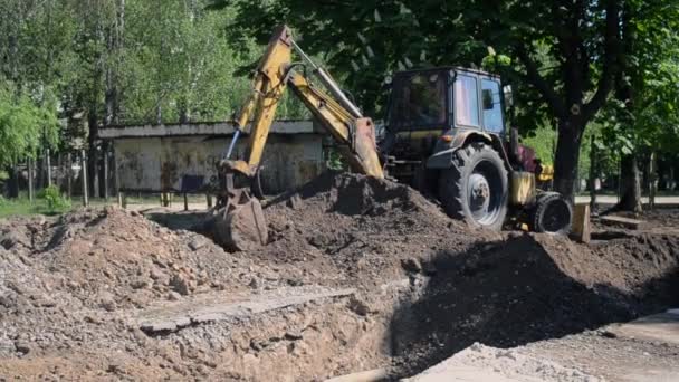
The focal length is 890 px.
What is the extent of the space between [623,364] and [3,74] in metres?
29.0

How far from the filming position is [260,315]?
7828 mm

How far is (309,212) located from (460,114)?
104 inches

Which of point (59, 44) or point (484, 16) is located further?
point (59, 44)

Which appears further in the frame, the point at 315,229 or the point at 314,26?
the point at 314,26

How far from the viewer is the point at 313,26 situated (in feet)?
54.5

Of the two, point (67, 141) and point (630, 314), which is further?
point (67, 141)

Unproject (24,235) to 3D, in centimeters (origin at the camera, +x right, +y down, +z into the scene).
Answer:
(-360, 50, 1012)

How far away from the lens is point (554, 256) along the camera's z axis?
9367 millimetres

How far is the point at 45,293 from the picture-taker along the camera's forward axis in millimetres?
7539

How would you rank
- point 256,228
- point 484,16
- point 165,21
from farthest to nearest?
point 165,21
point 484,16
point 256,228

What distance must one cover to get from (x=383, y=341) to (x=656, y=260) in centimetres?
405

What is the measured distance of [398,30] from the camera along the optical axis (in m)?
14.8

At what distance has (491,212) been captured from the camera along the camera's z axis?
12.3m

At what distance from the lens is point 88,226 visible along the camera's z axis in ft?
30.5

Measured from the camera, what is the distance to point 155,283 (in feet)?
27.5

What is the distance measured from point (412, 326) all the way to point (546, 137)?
25.8m

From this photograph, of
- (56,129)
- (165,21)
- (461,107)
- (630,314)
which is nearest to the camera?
(630,314)

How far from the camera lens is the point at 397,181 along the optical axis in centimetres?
1205

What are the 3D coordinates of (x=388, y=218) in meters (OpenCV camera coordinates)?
(0.59, 0.33, 10.83)

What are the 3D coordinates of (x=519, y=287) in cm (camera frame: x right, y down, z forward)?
(180, 96, 883)

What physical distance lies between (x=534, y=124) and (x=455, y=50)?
4680 mm

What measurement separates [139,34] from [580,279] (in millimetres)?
28820
